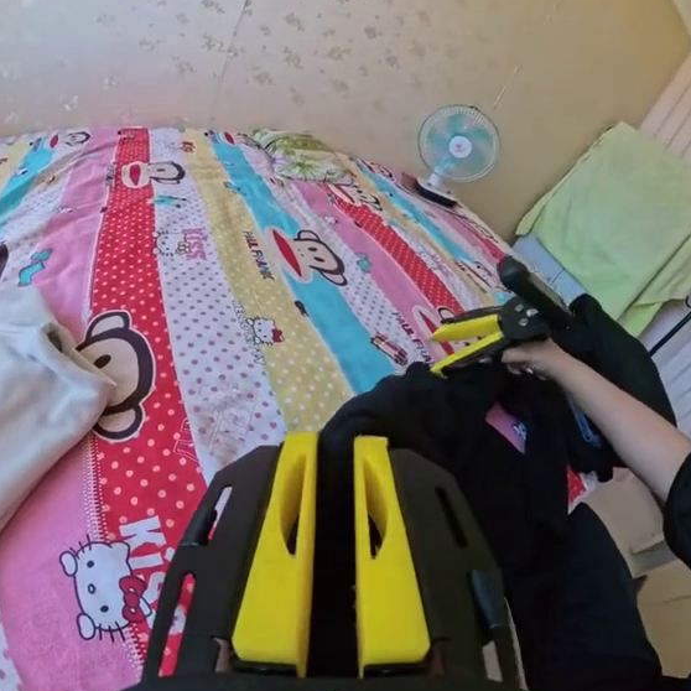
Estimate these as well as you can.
| estimated depth of the surface at (327, 394) | 509 millimetres |
| far object the surface at (336, 327) vs the surface at (300, 243) | The surface at (300, 243) |
| the surface at (601, 645) depth | 345 millimetres |
